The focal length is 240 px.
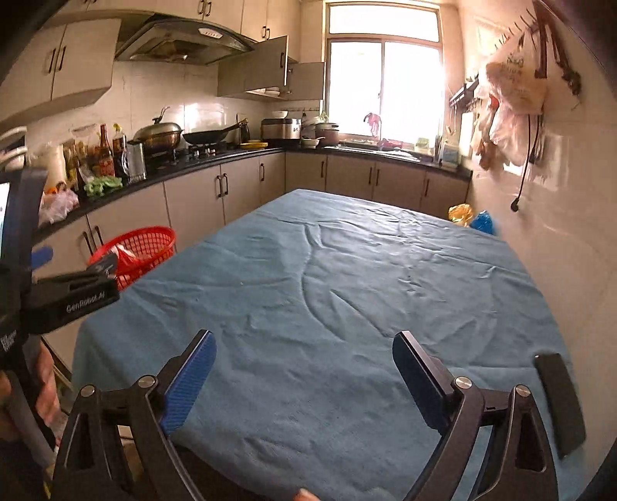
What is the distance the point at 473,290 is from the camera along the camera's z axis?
321mm

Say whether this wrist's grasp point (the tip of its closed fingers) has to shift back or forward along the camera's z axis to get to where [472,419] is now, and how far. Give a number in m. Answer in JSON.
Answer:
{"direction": "back", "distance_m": 0.084}

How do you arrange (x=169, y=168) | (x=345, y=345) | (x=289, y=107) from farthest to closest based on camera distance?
(x=289, y=107) > (x=169, y=168) > (x=345, y=345)

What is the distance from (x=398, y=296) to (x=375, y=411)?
0.176m

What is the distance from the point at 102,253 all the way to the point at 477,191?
5.688 ft

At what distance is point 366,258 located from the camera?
392mm

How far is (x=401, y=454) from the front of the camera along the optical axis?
130 millimetres

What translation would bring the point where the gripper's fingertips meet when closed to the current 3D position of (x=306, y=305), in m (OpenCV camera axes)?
(0.002, 0.012, 0.158)

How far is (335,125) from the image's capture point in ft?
5.958

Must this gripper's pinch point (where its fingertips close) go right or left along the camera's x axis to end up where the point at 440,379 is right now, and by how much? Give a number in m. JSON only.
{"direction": "right", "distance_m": 0.049}

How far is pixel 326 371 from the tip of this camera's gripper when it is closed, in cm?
10.1

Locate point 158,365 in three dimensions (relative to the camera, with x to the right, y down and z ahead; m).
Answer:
(-0.145, 0.100, 0.189)

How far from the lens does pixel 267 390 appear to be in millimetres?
185

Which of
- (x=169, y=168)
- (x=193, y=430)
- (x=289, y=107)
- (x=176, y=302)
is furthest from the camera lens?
(x=289, y=107)

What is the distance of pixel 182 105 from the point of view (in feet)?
4.082

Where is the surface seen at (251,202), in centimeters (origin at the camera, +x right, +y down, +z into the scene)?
(-36.0, -42.8, 154.7)

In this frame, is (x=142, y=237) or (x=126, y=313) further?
(x=142, y=237)

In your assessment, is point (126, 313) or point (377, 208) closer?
point (126, 313)

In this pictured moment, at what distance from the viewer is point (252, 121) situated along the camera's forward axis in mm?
2011

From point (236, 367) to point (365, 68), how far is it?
2531 mm

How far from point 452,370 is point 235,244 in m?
0.381

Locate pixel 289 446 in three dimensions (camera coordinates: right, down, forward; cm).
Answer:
(-1.1, 13.7, 14.1)

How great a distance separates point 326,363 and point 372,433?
0.083m

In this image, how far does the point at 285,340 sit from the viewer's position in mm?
237

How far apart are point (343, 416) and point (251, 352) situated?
10.8cm

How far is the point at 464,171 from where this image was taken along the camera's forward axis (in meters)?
1.366

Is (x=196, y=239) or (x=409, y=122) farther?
(x=409, y=122)
